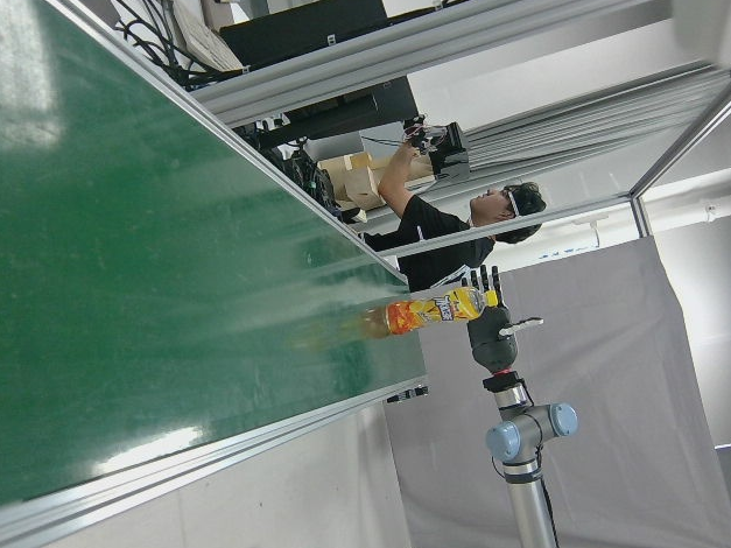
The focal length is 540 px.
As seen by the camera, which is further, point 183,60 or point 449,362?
point 449,362

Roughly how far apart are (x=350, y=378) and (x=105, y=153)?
0.48 meters

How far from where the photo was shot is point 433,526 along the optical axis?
1.66 meters

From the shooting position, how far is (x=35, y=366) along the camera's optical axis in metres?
0.23

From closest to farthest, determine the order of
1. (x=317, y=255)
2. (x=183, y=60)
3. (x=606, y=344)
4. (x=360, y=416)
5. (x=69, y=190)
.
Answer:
1. (x=69, y=190)
2. (x=317, y=255)
3. (x=183, y=60)
4. (x=360, y=416)
5. (x=606, y=344)

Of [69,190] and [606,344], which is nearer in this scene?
[69,190]

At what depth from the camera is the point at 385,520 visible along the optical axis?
4.793 feet

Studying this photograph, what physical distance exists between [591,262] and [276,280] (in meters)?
1.36

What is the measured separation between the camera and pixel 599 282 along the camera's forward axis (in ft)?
5.36

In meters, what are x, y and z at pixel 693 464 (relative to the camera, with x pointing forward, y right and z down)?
(1.513, 0.929, 0.541)

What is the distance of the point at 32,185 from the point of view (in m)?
0.25

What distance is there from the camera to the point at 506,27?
0.61 metres

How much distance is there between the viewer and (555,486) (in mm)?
1591

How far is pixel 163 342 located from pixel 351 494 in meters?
1.03

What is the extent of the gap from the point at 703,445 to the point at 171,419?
5.441 feet

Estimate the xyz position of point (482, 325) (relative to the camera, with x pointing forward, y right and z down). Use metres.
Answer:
(1.359, 0.295, 0.131)

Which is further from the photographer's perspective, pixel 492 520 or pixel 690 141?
pixel 492 520

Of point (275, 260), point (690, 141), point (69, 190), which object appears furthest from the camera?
point (690, 141)

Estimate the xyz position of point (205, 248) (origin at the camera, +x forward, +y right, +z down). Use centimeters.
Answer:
(40.7, -12.1, -1.9)

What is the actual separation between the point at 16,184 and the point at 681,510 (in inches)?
70.38

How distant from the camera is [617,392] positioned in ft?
5.19

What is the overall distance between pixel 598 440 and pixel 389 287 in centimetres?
86.0

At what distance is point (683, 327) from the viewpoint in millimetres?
1573
